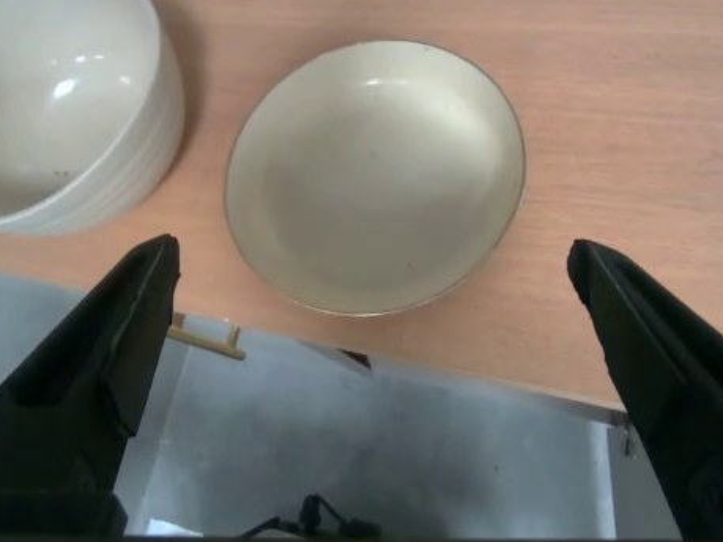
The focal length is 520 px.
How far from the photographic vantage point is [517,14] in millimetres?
322

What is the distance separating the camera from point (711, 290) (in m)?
0.240

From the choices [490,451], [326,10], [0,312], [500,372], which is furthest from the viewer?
[490,451]

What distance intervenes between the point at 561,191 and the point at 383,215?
3.68 inches

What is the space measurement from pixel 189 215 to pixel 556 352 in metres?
0.219

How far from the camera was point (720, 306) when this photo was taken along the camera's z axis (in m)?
0.237

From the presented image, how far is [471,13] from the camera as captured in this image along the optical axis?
1.082 feet

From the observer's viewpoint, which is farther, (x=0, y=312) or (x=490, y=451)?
(x=490, y=451)

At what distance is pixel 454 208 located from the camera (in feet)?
0.913

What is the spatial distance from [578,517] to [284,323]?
826 millimetres

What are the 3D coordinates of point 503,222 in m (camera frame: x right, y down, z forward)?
(0.069, -0.024, 0.257)

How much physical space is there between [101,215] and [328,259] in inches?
4.98

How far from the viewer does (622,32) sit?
30.2 cm

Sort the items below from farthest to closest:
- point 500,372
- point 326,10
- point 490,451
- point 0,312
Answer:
point 490,451 → point 0,312 → point 326,10 → point 500,372

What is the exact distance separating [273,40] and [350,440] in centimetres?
82.0

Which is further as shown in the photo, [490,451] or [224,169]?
[490,451]

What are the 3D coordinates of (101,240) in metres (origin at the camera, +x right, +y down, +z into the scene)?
(-0.164, -0.019, 0.318)

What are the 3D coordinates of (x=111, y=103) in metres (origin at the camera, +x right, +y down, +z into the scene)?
(-0.165, -0.111, 0.331)

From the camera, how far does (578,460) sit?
2.959 ft

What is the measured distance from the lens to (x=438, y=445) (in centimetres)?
96.8

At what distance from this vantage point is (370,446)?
0.997 m

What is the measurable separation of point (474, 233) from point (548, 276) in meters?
0.042
